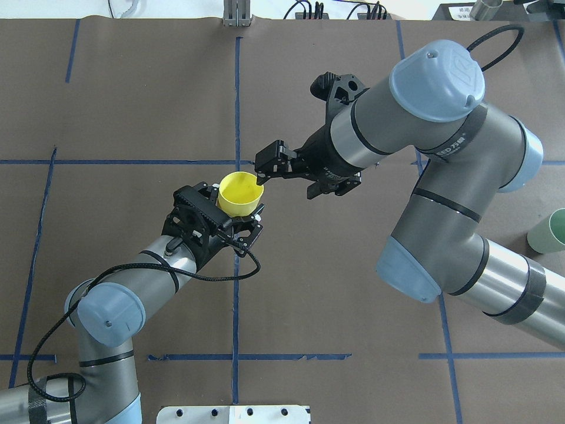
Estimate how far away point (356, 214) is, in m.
0.859
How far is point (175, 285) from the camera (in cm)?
55.4
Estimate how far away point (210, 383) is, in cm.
73.8
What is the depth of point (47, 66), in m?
0.983
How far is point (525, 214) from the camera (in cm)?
86.0
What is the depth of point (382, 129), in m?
0.425
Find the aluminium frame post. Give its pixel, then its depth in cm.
(236, 13), 99.2 cm
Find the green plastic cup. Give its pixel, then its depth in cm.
(564, 228), 81.1 cm
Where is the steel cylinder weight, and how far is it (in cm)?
(482, 10), 107.6 cm
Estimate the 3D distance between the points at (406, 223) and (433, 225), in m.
0.028
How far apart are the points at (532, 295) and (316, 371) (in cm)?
41.4
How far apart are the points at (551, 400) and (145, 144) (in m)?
0.926
